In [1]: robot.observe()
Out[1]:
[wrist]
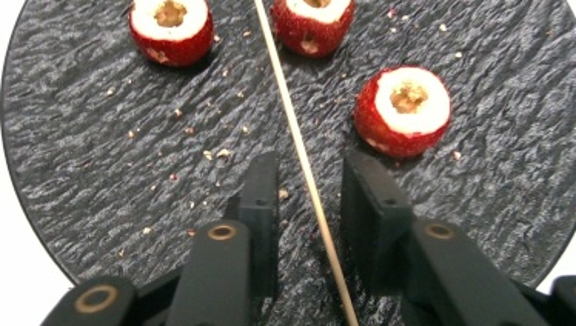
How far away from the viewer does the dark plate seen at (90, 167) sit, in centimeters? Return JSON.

{"answer_cm": 10.9}

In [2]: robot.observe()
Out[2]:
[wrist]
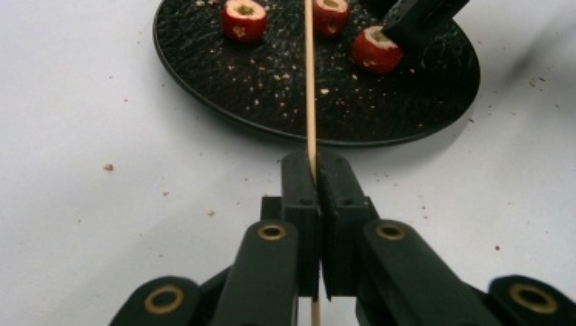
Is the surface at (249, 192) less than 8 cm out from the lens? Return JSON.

{"answer": false}

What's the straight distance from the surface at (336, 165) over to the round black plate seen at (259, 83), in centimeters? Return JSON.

{"answer_cm": 11.1}

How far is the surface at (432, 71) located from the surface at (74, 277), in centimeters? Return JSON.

{"answer_cm": 22.4}

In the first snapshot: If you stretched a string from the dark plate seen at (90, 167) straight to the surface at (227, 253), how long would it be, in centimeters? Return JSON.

{"answer_cm": 7.2}

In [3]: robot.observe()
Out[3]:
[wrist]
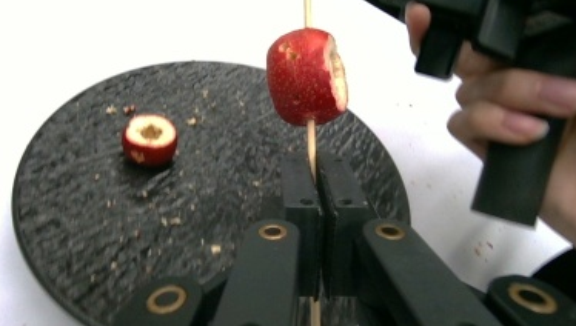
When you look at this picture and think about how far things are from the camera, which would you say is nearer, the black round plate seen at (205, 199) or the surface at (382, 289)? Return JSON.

{"answer": "surface at (382, 289)"}

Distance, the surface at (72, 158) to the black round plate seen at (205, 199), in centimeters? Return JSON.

{"answer_cm": 7.1}

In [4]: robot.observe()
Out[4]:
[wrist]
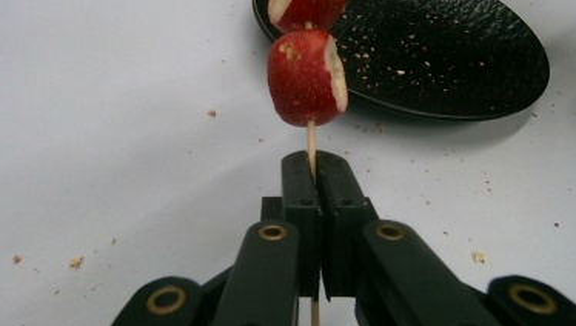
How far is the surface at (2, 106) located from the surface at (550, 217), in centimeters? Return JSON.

{"answer_cm": 29.0}

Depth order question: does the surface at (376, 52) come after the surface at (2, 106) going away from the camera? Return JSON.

{"answer": true}

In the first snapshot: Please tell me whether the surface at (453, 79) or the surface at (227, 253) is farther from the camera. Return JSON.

{"answer": "surface at (453, 79)"}

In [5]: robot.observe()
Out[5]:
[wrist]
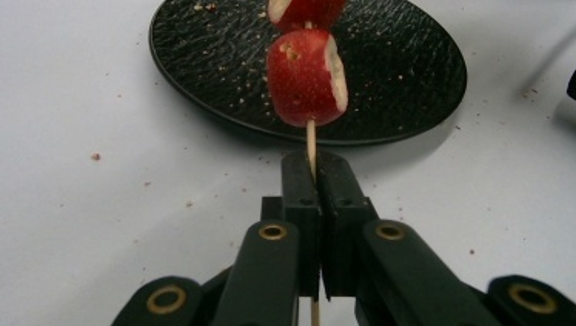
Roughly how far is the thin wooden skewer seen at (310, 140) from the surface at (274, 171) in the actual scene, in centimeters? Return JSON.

{"answer_cm": 7.5}

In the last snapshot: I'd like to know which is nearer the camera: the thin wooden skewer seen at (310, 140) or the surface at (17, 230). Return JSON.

{"answer": "thin wooden skewer seen at (310, 140)"}

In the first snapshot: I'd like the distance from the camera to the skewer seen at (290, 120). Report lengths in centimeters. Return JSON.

{"answer_cm": 12.1}

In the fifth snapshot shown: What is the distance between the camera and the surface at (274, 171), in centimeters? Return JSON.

{"answer_cm": 17.5}

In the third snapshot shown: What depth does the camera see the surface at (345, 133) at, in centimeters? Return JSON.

{"answer_cm": 24.0}

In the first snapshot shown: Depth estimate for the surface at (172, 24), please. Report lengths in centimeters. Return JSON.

{"answer_cm": 12.0}

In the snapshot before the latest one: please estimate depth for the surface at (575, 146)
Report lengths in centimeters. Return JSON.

{"answer_cm": 21.4}

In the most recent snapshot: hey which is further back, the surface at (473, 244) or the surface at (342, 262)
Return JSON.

{"answer": "surface at (473, 244)"}

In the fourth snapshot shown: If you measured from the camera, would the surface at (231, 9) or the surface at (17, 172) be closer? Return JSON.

{"answer": "surface at (17, 172)"}

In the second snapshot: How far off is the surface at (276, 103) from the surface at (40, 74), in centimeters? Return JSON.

{"answer_cm": 14.1}

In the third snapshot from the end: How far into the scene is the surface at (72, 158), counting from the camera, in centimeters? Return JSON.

{"answer_cm": 17.0}

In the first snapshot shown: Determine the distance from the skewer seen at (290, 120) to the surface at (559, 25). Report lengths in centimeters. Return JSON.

{"answer_cm": 11.0}

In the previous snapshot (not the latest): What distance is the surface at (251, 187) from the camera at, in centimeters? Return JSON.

{"answer_cm": 16.1}

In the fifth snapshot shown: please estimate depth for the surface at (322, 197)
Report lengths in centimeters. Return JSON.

{"answer_cm": 8.9}

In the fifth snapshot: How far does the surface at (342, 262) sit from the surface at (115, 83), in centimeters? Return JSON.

{"answer_cm": 18.6}

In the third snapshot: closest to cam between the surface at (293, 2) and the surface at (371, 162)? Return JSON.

{"answer": "surface at (371, 162)"}

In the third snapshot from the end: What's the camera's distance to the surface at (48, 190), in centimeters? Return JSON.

{"answer_cm": 15.1}

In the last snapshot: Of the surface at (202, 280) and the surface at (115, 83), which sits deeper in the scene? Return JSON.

{"answer": "surface at (115, 83)"}

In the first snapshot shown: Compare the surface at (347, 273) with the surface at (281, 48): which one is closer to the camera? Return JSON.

{"answer": "surface at (347, 273)"}

